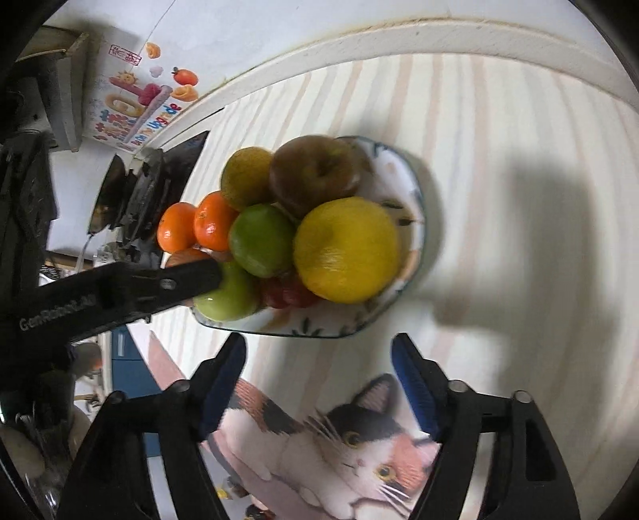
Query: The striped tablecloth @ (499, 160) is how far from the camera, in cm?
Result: Somewhere near 13.4 centimeters.
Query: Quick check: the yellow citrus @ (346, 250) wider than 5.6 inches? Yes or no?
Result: No.
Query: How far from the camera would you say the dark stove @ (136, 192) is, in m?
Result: Roughly 0.512 meters.
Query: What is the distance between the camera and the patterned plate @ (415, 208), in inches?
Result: Looks like 5.6 inches.
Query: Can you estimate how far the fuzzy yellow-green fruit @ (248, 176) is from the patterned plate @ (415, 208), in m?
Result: It comes to 0.126 meters.
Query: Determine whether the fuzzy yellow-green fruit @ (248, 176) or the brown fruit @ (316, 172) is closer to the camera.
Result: The brown fruit is closer to the camera.
